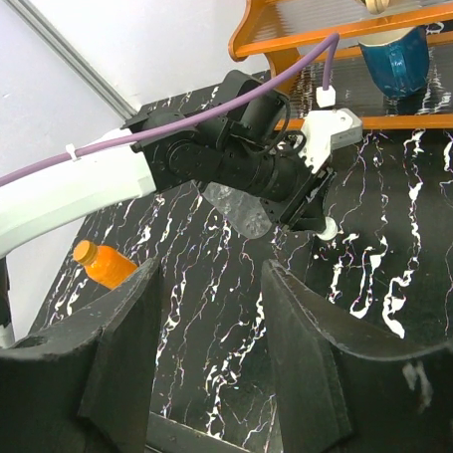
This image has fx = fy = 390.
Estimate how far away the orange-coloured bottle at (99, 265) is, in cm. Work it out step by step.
True span ~ 6.3 cm
Edge pixels: (91, 278), (112, 248)
Span in pixels = sqrt((112 - 91)**2 + (278 - 248)**2) = 37 px
Depth = focal length * true span / span in pixels = 390 * 6.3 / 37 = 66.4 cm
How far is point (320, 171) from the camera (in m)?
0.45
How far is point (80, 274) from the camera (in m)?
0.83
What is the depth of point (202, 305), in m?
0.61
